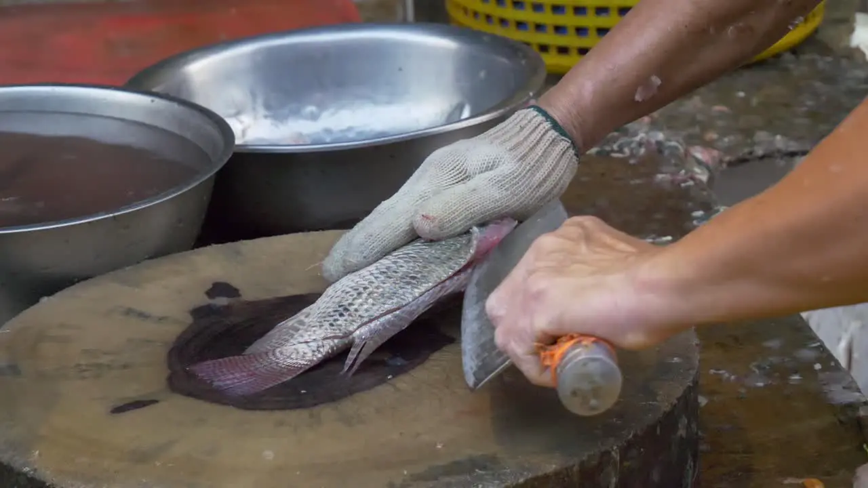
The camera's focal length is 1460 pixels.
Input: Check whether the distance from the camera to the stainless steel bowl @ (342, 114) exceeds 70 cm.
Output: yes
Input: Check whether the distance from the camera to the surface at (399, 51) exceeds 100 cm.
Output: yes
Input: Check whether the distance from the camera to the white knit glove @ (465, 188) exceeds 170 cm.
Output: no
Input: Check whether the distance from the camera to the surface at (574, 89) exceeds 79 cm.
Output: yes
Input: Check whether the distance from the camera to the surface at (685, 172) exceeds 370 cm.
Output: no
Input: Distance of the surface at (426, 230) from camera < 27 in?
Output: no
